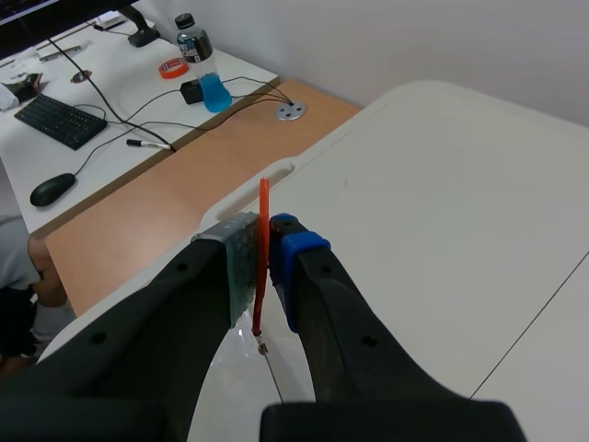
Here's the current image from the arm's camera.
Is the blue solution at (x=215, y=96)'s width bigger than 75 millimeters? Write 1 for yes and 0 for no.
0
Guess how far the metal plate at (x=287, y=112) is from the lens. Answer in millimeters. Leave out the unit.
850
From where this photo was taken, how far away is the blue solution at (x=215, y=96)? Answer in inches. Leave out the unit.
34.7
